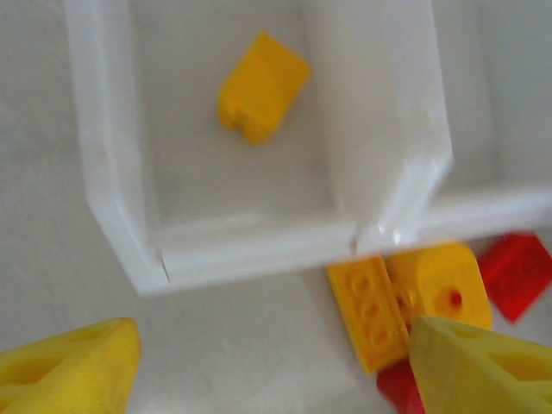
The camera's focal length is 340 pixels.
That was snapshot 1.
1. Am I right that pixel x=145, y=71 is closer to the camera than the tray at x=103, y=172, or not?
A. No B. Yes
A. No
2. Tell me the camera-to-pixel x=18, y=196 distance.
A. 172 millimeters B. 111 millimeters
A. 172 millimeters
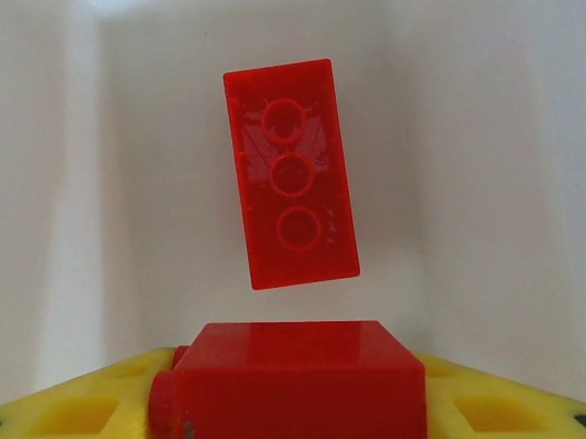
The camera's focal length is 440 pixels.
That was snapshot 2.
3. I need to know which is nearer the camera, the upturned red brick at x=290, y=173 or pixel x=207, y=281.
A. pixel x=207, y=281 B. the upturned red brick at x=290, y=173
B. the upturned red brick at x=290, y=173
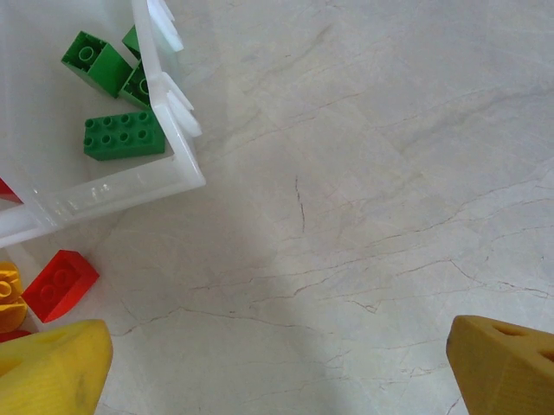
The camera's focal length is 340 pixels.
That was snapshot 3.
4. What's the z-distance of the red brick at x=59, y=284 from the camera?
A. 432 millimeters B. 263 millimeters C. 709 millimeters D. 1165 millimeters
B. 263 millimeters
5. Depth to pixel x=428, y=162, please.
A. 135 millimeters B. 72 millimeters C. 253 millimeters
C. 253 millimeters
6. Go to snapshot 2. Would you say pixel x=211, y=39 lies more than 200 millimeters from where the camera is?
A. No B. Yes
A. No
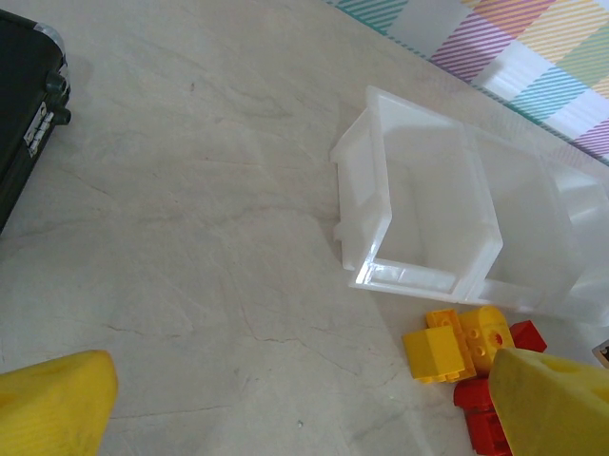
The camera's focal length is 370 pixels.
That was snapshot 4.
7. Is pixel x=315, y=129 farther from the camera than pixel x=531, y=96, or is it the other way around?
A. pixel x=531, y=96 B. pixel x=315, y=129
A. pixel x=531, y=96
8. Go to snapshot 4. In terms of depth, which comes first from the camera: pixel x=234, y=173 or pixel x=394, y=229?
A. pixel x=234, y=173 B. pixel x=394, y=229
A. pixel x=234, y=173
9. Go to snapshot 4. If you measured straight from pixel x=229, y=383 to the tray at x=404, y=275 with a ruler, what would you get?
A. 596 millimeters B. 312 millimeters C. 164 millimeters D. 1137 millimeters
C. 164 millimeters
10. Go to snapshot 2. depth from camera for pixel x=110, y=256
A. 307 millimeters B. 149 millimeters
B. 149 millimeters
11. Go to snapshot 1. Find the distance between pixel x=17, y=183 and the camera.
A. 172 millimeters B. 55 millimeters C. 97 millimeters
A. 172 millimeters
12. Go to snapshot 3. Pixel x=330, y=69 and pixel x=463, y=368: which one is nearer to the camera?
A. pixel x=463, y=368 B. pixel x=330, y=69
A. pixel x=463, y=368
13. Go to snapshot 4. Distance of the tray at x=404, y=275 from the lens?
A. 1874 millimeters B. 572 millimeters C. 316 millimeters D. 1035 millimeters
C. 316 millimeters
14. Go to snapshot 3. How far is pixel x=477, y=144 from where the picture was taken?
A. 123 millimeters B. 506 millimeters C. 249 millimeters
C. 249 millimeters
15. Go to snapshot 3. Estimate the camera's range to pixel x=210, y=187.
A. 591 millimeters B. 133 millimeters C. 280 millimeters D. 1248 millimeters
C. 280 millimeters
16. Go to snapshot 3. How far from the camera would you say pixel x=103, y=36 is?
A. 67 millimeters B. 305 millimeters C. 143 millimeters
B. 305 millimeters
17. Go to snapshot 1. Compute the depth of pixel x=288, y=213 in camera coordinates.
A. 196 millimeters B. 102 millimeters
A. 196 millimeters
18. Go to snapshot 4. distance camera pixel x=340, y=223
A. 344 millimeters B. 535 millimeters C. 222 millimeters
A. 344 millimeters
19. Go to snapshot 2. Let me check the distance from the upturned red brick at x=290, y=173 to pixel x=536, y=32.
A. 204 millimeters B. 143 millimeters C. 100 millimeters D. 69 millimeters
C. 100 millimeters
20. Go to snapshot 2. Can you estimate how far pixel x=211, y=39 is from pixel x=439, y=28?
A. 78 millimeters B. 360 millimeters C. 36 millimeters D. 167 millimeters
A. 78 millimeters
